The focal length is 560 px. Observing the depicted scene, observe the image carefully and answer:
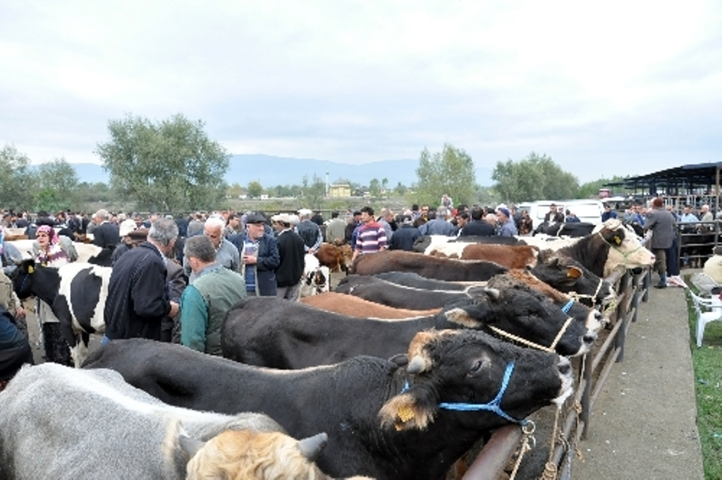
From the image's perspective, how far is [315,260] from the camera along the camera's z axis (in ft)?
35.0

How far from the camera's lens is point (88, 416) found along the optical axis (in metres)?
2.58

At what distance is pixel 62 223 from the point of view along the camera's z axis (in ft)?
73.4

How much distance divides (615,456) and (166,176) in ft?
136

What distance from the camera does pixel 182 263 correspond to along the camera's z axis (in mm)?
9969

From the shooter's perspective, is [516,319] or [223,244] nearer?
[516,319]

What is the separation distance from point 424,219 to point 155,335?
1189 centimetres

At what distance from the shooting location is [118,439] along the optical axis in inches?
95.5

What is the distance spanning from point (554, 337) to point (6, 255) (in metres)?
8.25

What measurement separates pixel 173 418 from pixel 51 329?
599cm

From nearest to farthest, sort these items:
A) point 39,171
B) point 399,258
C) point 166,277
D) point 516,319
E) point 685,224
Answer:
point 516,319
point 166,277
point 399,258
point 685,224
point 39,171

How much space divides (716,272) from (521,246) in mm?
4505

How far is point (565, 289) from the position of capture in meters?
6.97

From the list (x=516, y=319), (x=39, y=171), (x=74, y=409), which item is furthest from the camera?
(x=39, y=171)

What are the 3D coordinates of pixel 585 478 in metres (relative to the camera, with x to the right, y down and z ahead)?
(1.90, 2.01, 4.73)

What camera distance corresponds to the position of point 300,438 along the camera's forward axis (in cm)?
311

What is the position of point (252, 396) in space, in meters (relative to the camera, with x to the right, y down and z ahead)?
(-0.65, 0.93, 3.34)

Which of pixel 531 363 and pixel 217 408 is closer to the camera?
pixel 531 363

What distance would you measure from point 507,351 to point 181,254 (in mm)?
8852

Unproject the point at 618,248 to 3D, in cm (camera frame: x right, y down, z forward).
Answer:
(425, 13, 923)

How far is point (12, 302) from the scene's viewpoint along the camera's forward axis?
5723 millimetres

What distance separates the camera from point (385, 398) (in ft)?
10.1

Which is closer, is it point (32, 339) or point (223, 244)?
point (223, 244)
